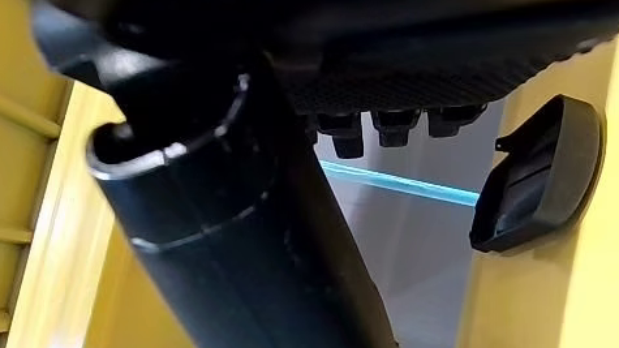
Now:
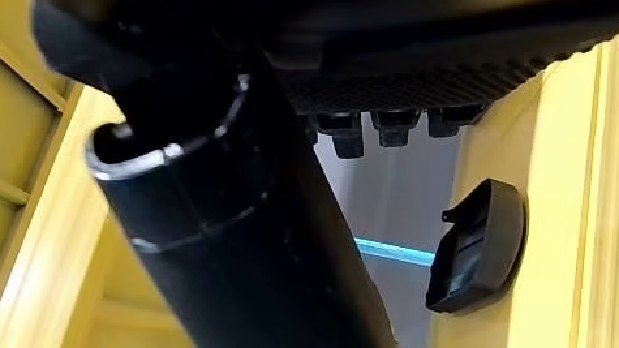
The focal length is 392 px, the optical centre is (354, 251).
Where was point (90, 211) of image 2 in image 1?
hidden
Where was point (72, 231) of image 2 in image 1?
hidden
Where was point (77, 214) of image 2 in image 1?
hidden
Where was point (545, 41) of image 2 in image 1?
on the gripper
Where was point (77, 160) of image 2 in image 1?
hidden
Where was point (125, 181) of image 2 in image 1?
on the gripper
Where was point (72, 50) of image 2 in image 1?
on the gripper
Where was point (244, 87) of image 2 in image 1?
on the gripper
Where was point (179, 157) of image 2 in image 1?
on the gripper
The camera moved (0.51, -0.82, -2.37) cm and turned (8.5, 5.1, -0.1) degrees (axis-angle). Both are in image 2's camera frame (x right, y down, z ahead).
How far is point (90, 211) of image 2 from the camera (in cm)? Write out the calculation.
Match in image 1: hidden, so can't triangulate
Depth by eye: about 29.0 cm
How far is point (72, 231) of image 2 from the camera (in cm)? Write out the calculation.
Match in image 1: hidden, so can't triangulate
Depth by eye: about 28.5 cm
